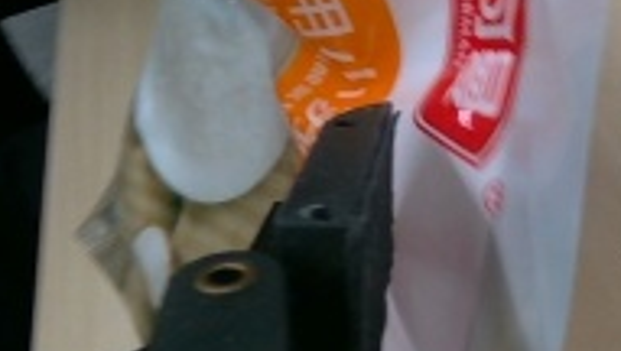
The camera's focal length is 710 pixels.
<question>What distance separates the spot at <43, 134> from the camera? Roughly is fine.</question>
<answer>42 cm</answer>
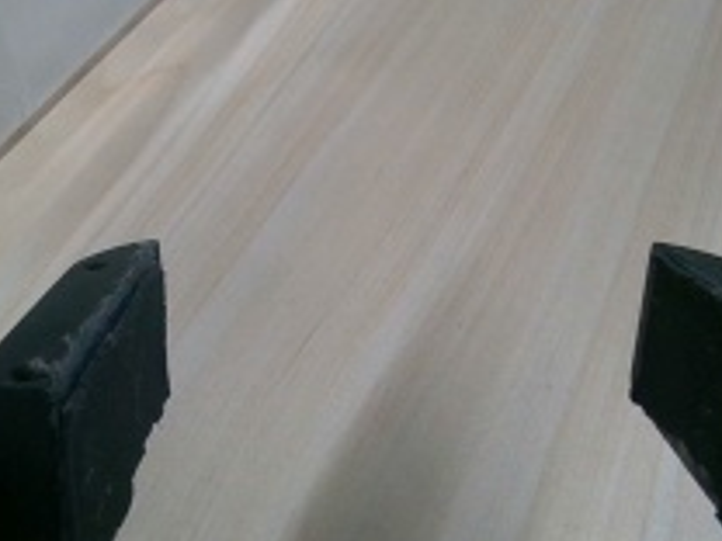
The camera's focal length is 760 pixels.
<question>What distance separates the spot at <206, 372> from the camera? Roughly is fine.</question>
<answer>16 cm</answer>
